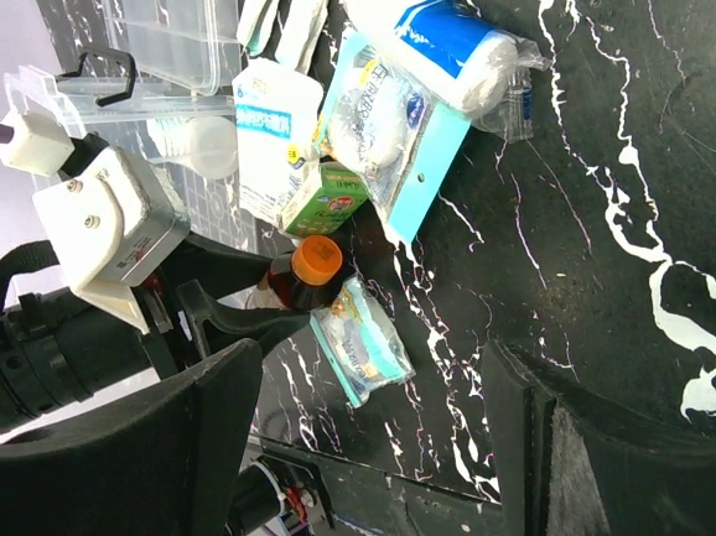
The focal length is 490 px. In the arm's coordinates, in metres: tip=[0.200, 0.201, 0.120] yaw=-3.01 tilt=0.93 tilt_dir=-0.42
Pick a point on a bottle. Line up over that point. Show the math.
Bottle: at (295, 282)
Going straight down, the gripper lands at: (556, 263)
Error right in the image: about -0.154 m
Error up in the image: about -0.050 m
Image right, in the arm's axes = (cos(yaw), sin(yaw)) = (cos(-3.01), sin(-3.01)) = (-0.991, -0.131)
Image up, in the arm's axes = (-sin(yaw), cos(yaw)) = (0.131, -0.991)
Move = error right * image right + error up * image up = -0.154 * (-0.991, -0.131) + (-0.050) * (0.131, -0.991) = (0.146, 0.070) m
New position = tip + move = (0.200, 0.201) + (0.146, 0.070) = (0.346, 0.271) m
Length of the move = sqrt(0.146^2 + 0.070^2) = 0.162 m
Already lined up (within 0.02 m)? 0.162 >= 0.02, so no
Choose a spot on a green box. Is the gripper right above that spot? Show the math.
Green box: at (312, 212)
Going straight down, the gripper lands at: (556, 263)
Error right in the image: about -0.139 m
Error up in the image: about -0.001 m
Image right, in the arm's axes = (cos(yaw), sin(yaw)) = (cos(-3.01), sin(-3.01)) = (-0.991, -0.131)
Image up, in the arm's axes = (-sin(yaw), cos(yaw)) = (0.131, -0.991)
Move = error right * image right + error up * image up = -0.139 * (-0.991, -0.131) + (-0.001) * (0.131, -0.991) = (0.138, 0.019) m
New position = tip + move = (0.200, 0.201) + (0.138, 0.019) = (0.338, 0.220) m
Length of the move = sqrt(0.138^2 + 0.019^2) = 0.139 m
Lined up (within 0.02 m)? 0.139 >= 0.02, so no
